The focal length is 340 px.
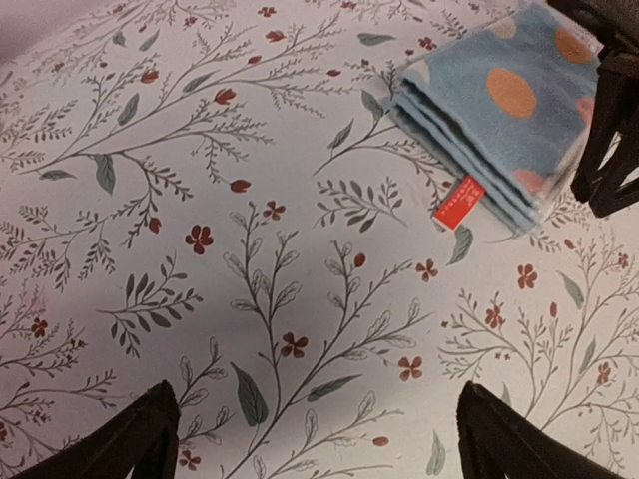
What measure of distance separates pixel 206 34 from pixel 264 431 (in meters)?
0.293

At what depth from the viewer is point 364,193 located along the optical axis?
197mm

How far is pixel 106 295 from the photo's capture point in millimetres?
173

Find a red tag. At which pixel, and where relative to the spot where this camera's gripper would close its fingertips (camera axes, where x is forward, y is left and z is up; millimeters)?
(459, 203), offset (98, -85, 71)

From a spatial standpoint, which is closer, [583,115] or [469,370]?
[469,370]

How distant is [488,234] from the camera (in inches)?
7.50

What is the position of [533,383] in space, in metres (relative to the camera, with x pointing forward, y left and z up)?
(0.161, -0.128, -0.088)

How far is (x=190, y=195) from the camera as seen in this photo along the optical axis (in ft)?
0.639

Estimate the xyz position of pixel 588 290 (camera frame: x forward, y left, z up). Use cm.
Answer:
(17.9, -18.5, -3.8)

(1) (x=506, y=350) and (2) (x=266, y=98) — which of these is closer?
(1) (x=506, y=350)

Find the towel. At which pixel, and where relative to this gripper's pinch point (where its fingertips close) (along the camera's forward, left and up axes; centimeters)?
[509,111], offset (11.2, -13.7, 14.0)

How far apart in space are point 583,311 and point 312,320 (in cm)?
18.0

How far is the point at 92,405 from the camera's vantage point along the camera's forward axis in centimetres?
15.1

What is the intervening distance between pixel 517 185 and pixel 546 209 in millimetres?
30

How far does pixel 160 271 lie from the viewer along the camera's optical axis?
179 mm

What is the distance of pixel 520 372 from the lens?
6.42 inches

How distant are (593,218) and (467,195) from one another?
0.117 metres

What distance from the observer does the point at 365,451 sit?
0.150 meters

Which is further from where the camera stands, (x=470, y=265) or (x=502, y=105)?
(x=502, y=105)
